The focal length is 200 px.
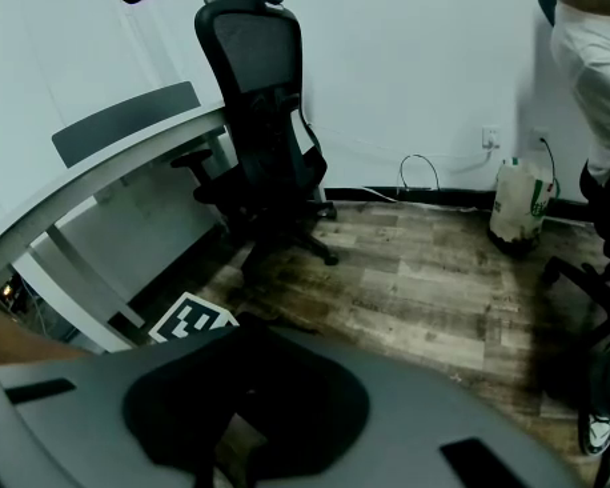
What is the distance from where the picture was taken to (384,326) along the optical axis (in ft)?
2.195

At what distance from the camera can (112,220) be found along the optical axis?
2.373 ft

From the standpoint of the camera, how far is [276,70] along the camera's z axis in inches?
22.61

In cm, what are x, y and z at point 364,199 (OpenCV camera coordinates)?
(36.8, -26.7, 123.9)

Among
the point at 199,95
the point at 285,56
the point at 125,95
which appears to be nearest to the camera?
the point at 285,56

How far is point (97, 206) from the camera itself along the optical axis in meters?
0.645

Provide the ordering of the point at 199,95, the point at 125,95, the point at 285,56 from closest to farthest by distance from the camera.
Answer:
the point at 285,56, the point at 125,95, the point at 199,95

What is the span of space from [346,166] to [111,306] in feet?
5.081

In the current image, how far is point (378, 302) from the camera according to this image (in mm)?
743

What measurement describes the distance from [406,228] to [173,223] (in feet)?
4.219

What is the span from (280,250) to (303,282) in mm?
270

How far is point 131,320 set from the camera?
2.558 feet

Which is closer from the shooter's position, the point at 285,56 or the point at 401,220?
the point at 285,56

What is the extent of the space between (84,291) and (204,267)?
27.08 inches

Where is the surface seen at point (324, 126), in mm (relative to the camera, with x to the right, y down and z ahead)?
(127, -632, 1013)

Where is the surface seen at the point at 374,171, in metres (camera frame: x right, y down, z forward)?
(0.398, -0.392, 1.093)

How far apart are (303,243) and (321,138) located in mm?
600

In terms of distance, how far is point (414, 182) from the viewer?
103.5 centimetres

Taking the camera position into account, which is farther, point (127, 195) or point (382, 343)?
point (127, 195)

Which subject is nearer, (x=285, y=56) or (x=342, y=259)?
(x=285, y=56)

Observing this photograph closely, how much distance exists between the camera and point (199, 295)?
37.30 inches

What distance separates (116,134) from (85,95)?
325 millimetres

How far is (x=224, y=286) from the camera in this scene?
968 mm
